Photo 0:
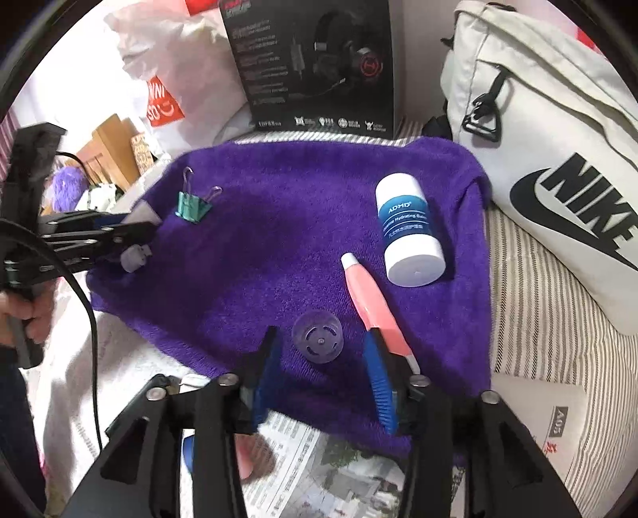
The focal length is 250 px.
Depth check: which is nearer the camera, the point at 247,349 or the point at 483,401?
point at 483,401
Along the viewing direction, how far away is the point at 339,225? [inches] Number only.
7.4
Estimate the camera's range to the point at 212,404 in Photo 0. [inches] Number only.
2.4
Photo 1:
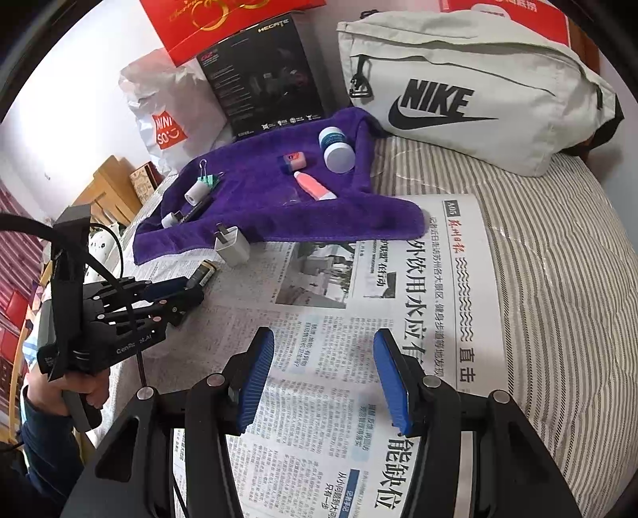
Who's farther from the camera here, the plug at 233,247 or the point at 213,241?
point at 213,241
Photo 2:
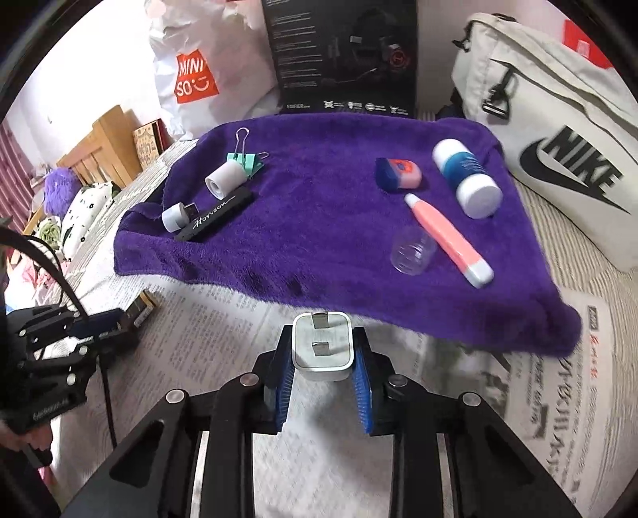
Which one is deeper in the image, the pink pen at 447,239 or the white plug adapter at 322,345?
pink pen
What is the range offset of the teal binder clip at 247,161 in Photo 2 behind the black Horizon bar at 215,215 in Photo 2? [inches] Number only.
1.4
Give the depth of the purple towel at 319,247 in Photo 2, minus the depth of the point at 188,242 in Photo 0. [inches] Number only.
-1.4
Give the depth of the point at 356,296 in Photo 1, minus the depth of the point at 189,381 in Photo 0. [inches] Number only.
1.8
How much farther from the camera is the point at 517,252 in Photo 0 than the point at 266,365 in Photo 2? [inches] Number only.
2.8
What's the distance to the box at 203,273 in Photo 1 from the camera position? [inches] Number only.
9.2
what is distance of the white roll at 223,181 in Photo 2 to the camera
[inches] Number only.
7.9
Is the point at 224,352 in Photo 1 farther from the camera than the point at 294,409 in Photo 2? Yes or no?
yes
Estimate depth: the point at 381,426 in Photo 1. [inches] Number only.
4.9
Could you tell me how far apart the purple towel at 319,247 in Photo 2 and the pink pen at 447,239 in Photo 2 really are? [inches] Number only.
3.5
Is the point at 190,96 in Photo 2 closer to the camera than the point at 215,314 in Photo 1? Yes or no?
no
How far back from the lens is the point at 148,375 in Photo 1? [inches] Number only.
7.3
